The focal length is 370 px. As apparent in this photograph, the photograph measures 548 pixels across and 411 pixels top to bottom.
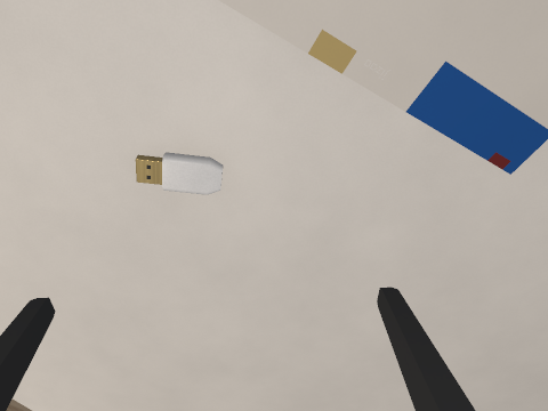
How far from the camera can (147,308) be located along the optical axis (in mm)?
220

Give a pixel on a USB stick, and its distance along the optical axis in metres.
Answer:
(180, 172), 0.163 metres

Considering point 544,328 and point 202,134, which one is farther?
point 544,328

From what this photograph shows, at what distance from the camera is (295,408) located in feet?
0.951

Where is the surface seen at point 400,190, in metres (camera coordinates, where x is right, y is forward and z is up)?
(0.061, 0.183, 0.008)

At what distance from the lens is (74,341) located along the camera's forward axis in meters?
0.234

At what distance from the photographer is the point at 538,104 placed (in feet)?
0.534

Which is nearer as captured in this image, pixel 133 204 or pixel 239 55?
pixel 239 55

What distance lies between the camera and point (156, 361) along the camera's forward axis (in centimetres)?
25.0

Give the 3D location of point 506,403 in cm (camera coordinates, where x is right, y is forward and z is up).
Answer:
(17.8, 29.8, -15.2)

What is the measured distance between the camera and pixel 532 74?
6.12 inches

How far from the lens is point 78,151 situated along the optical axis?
16.2 centimetres

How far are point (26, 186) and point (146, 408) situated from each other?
202 millimetres

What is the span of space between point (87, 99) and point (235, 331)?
161 mm

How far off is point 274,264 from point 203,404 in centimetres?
15.3

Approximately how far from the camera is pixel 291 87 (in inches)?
6.00

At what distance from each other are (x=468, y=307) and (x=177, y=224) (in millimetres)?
181
